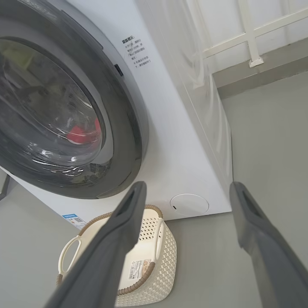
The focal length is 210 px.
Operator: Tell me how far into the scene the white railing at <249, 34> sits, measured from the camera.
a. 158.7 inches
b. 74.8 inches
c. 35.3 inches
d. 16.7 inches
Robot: c
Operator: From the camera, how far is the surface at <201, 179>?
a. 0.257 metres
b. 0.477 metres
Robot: b
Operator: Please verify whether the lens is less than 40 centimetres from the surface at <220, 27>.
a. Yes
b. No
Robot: b
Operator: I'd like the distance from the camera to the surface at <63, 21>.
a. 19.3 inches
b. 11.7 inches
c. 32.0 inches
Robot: b
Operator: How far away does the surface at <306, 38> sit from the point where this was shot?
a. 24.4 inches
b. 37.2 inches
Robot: b
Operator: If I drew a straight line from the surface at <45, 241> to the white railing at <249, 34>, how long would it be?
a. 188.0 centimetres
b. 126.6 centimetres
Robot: b
